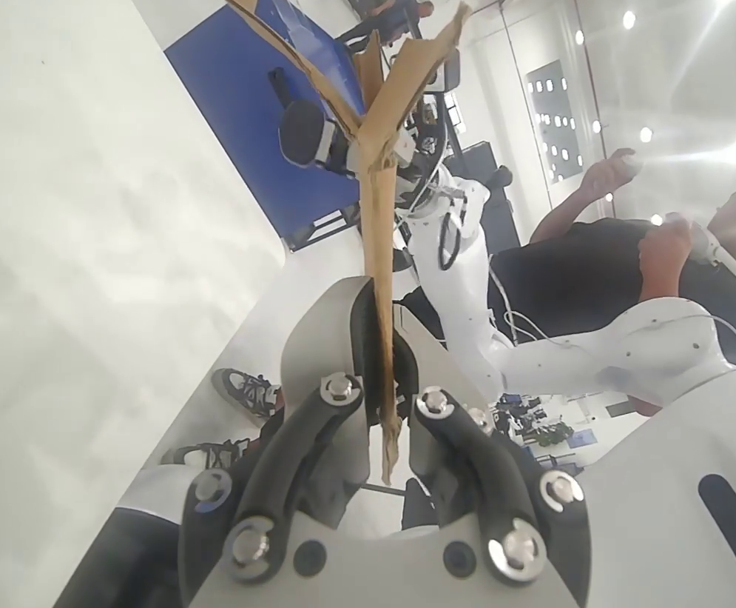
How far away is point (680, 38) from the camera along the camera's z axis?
13.088 ft

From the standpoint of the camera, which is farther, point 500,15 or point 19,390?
point 500,15

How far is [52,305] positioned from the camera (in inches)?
11.15

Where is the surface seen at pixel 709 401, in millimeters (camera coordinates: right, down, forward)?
(313, 89, 290)

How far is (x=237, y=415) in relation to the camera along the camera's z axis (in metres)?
1.31

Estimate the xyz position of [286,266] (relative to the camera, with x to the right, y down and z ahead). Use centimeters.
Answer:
(-46.2, -21.1, 205.3)

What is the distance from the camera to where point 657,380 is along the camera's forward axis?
412mm

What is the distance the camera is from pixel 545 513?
66 millimetres

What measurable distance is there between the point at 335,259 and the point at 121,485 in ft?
8.24

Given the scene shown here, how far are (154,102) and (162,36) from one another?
172.4cm

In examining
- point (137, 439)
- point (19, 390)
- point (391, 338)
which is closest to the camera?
point (391, 338)

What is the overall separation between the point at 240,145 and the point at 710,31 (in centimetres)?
591.6

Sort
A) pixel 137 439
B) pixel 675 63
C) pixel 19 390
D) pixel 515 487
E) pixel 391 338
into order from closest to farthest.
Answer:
1. pixel 515 487
2. pixel 391 338
3. pixel 19 390
4. pixel 137 439
5. pixel 675 63

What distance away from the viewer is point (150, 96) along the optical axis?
472 mm

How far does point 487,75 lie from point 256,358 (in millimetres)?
6977

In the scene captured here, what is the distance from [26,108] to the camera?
314 millimetres

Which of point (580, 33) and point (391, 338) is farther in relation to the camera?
point (580, 33)

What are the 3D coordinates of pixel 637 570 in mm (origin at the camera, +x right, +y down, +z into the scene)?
(216, 214, 251)

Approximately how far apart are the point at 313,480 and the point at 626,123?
733.7cm

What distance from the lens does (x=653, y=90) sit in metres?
4.66

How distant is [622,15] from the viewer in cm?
469.4

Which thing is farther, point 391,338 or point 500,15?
point 500,15

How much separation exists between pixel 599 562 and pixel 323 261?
236.4cm
